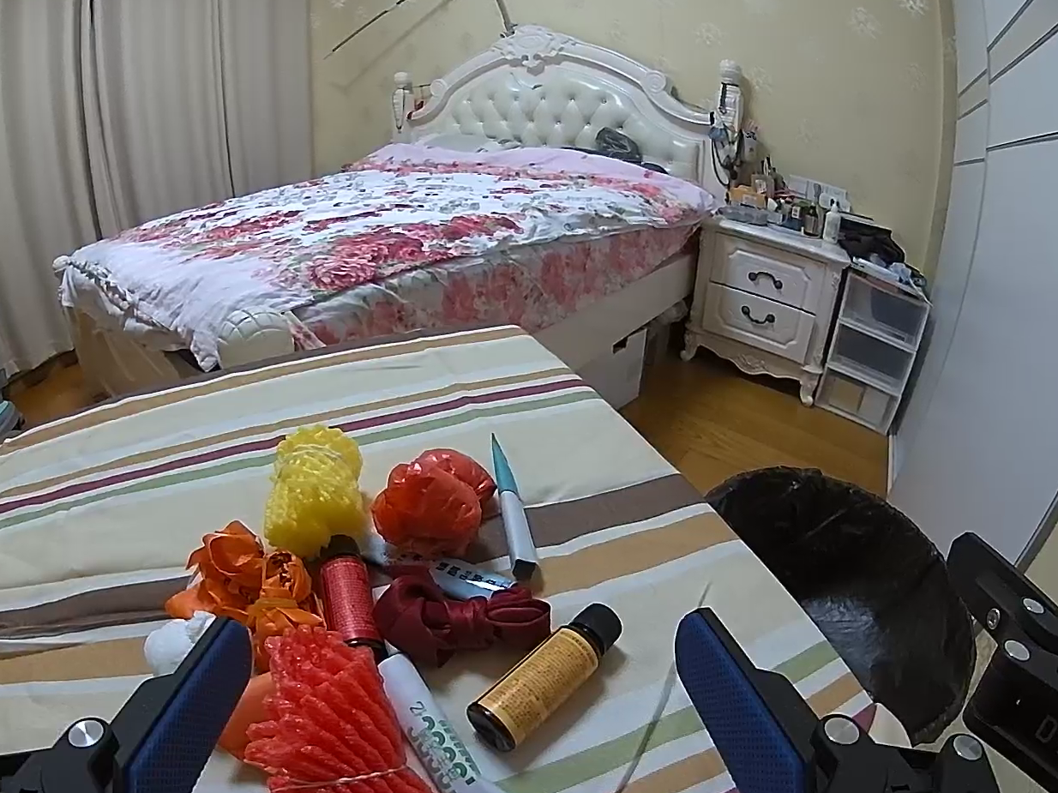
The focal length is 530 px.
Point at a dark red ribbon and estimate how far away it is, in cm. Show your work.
Location: (418, 620)
Edge pixels: (374, 607), (544, 638)
Size in the image = √((544 − 374)² + (638 − 607)²) = 173 px
Actual size ≈ 7.0 cm
Depth = focal length × actual size ÷ size in the image = 530 × 7.0 ÷ 173 = 21.4 cm
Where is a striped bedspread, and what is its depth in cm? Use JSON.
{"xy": [33, 523], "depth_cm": 28.7}
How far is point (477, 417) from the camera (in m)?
0.36
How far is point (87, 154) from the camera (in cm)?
175.3
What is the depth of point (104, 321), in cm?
103.2
